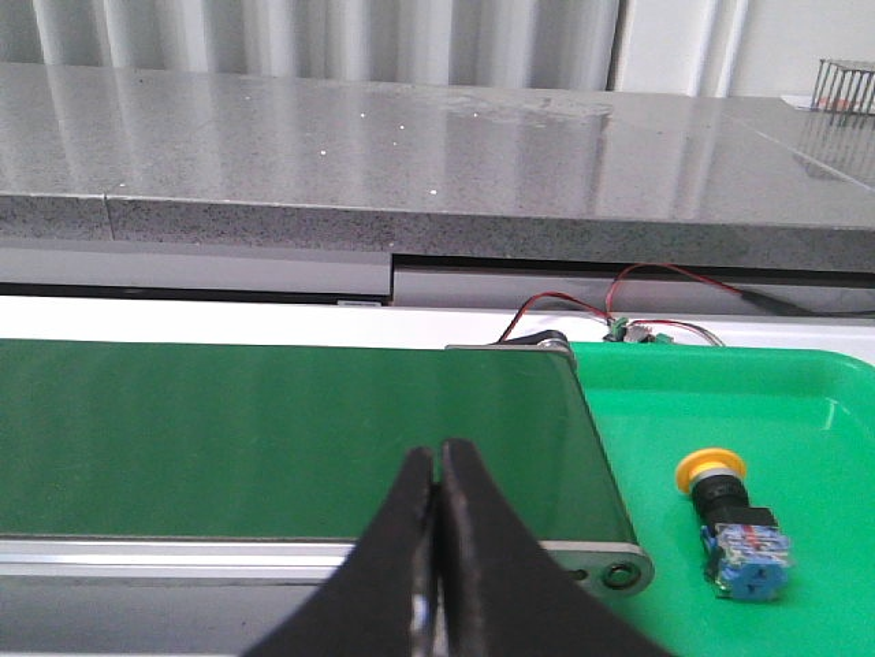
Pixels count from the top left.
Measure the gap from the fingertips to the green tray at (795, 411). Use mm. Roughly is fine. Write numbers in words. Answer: Four hundred forty millimetres.
